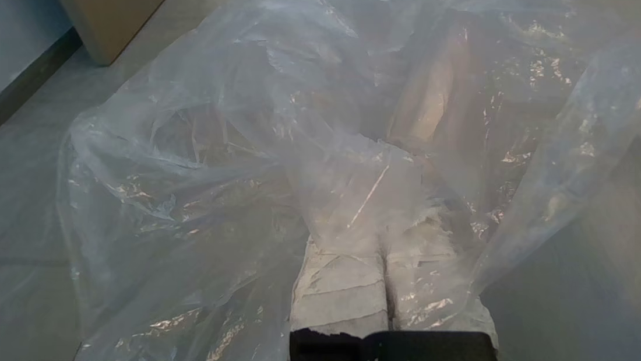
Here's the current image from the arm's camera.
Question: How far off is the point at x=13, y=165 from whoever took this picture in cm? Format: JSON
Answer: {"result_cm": 108}

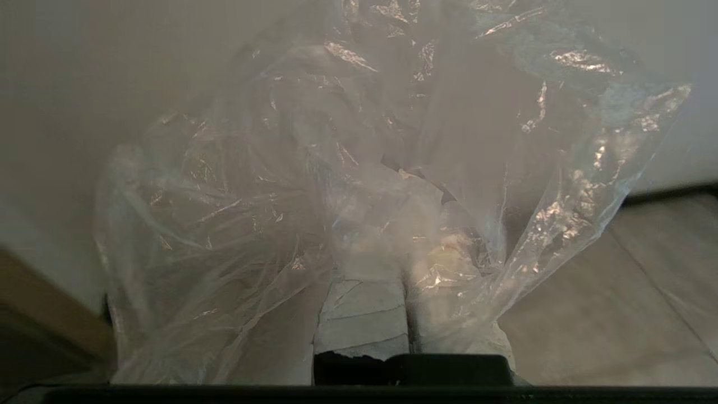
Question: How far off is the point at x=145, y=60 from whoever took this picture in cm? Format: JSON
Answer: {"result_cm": 47}

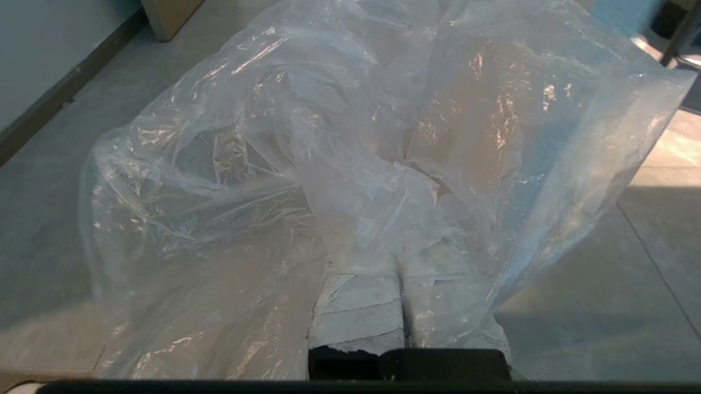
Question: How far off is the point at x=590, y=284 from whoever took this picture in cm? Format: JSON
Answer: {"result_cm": 79}

